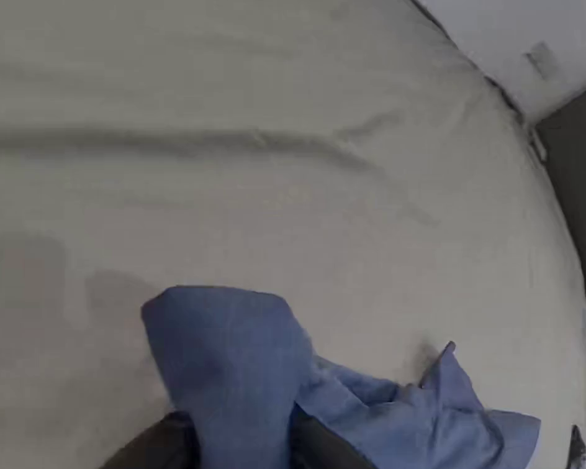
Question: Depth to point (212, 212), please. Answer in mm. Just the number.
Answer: 208

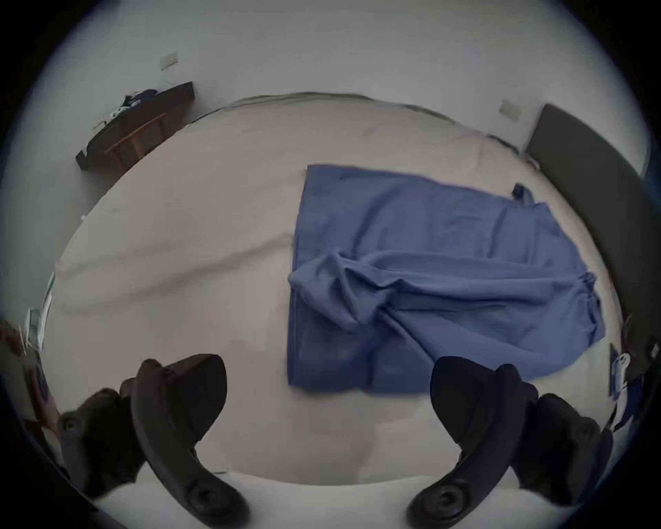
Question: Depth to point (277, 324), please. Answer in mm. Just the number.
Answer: 148

